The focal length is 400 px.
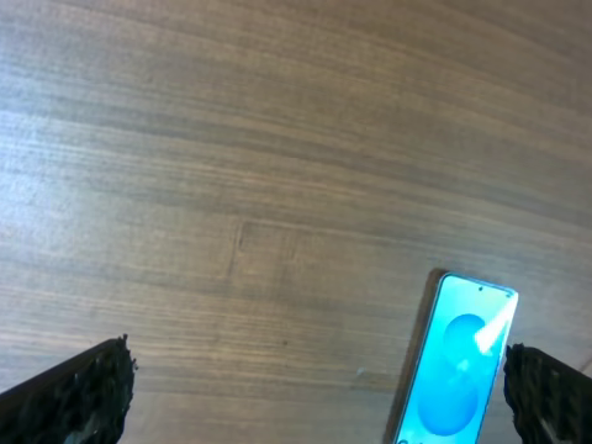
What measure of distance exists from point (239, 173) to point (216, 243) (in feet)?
0.161

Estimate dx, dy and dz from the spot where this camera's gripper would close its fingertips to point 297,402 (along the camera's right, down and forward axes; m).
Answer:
(-0.005, 0.093, 0.187)

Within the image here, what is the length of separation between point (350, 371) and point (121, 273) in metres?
0.170

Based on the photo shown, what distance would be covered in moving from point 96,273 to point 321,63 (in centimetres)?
20.1

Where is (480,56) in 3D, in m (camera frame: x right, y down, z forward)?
(0.144, -0.130, 0.301)

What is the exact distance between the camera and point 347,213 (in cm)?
28.5

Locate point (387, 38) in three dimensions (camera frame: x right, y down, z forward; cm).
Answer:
(6.7, -13.4, 28.7)

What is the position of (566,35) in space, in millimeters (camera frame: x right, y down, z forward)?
(227, -157, 315)

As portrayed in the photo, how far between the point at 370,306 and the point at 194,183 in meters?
0.151

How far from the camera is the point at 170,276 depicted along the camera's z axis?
26.4cm

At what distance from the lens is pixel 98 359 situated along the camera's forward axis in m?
0.085

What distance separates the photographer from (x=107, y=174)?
25.6 cm

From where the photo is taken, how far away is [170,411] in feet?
0.873

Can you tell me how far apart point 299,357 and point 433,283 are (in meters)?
0.115

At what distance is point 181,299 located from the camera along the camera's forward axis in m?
0.266

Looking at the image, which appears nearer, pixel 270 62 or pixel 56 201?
pixel 56 201

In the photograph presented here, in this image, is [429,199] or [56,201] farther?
[429,199]

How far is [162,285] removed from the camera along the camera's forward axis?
0.864ft

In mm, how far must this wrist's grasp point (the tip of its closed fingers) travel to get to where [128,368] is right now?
47

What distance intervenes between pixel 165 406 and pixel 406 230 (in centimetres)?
20.4

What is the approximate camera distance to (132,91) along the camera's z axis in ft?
0.845

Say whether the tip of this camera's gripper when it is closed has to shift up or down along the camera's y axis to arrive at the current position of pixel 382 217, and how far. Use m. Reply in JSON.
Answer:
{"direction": "up", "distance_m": 0.037}

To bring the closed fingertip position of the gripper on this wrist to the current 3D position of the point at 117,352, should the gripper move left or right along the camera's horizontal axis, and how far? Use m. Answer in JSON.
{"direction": "left", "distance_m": 0.046}

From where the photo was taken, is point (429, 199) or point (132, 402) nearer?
point (132, 402)

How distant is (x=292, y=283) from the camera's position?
27.9 centimetres
